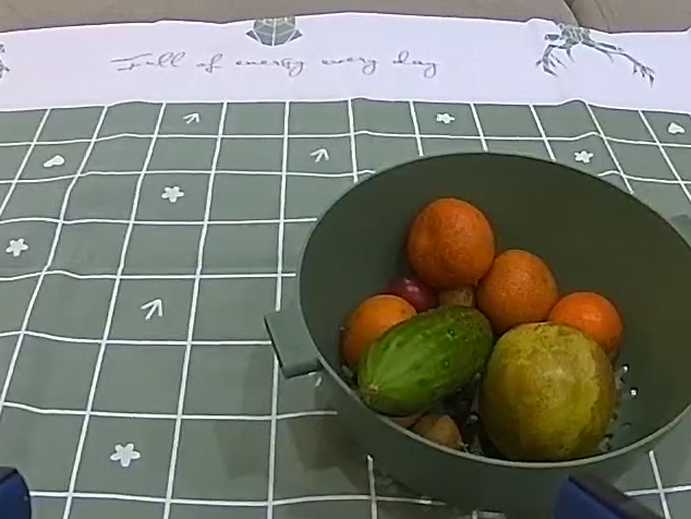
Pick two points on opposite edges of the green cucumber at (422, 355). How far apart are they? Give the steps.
Actual span: about 3.3 cm
Endpoints: (403, 321), (445, 397)
Span in the image = sqrt((445 - 403)^2 + (397 - 321)^2) = 87 px
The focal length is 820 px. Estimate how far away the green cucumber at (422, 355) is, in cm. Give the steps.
Depth = focal length * actual span / span in the image = 820 * 3.3 / 87 = 31.1 cm
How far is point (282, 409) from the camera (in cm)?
40.8
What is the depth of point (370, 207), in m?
0.413
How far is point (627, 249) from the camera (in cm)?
40.3
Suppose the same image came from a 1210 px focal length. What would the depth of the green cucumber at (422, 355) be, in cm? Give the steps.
Depth = focal length * actual span / span in the image = 1210 * 3.3 / 87 = 45.9 cm
